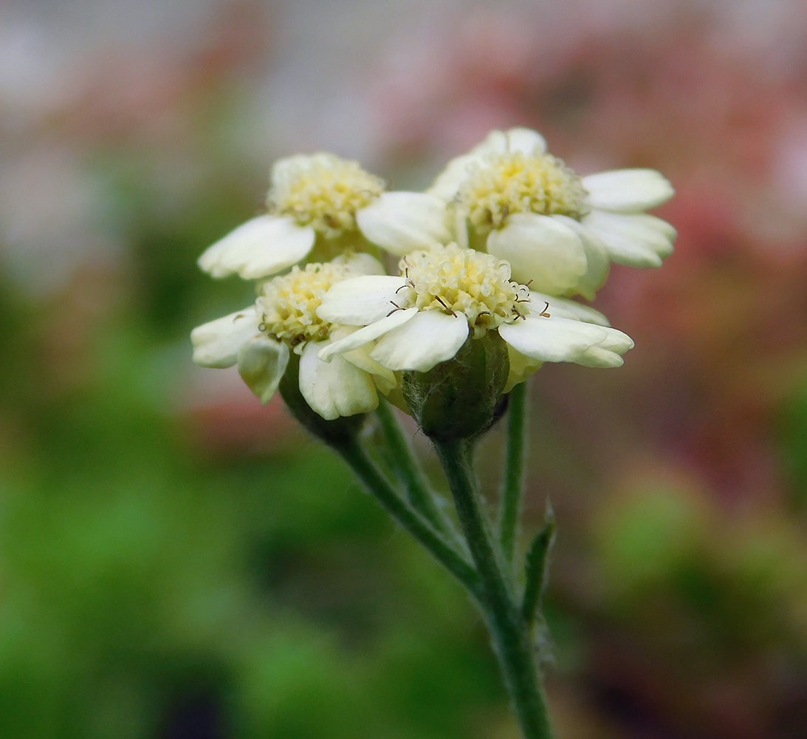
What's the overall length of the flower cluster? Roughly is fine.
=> 0.02 m
